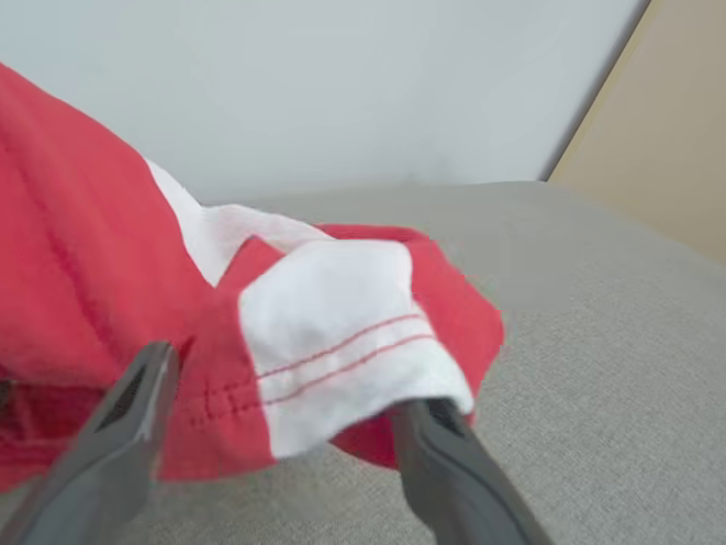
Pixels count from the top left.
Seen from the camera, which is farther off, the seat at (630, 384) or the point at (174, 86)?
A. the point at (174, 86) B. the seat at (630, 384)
A. the point at (174, 86)
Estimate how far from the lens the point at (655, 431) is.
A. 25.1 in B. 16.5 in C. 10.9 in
C. 10.9 in
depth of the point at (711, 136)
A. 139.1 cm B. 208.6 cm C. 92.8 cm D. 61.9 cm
C. 92.8 cm
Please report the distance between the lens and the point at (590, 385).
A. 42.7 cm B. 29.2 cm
B. 29.2 cm
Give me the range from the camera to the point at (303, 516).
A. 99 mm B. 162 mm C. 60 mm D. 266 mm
B. 162 mm
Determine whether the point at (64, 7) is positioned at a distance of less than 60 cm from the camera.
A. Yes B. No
A. Yes
